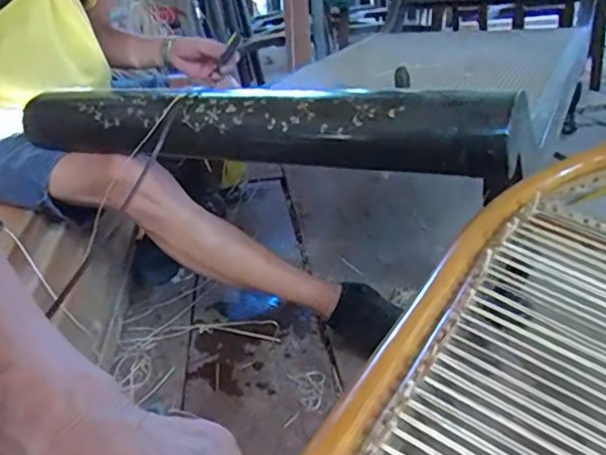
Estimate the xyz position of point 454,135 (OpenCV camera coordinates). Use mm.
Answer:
(170, -103, 644)

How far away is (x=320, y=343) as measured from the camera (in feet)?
3.669

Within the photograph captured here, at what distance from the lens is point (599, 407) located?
0.395 meters

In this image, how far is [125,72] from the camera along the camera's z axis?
1.270 m

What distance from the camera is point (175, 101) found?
82.7 centimetres

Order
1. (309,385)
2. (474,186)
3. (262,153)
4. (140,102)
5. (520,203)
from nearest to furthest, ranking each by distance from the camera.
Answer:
(520,203)
(262,153)
(140,102)
(309,385)
(474,186)

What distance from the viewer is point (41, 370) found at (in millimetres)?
252

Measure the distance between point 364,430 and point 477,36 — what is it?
2239mm

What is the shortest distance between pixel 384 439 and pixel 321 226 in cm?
131.9

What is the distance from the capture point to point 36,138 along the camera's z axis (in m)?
0.966

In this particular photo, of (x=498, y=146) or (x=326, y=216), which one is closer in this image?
(x=498, y=146)

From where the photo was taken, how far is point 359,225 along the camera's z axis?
5.484 ft

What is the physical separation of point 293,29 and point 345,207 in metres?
1.341

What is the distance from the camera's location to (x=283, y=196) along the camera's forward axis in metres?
1.826

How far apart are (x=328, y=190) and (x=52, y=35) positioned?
99.4 cm

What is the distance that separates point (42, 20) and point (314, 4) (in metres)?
1.876

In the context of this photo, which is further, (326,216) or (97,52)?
(326,216)

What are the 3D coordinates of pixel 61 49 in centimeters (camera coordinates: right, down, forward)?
(-45.7, -33.7, 108.6)

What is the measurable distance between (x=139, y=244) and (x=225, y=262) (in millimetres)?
506

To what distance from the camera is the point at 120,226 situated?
1.380 metres

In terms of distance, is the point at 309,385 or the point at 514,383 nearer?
the point at 514,383

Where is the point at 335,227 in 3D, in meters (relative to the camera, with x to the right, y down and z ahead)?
(0.093, -0.001, 1.663)

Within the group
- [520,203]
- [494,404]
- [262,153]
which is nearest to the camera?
[494,404]
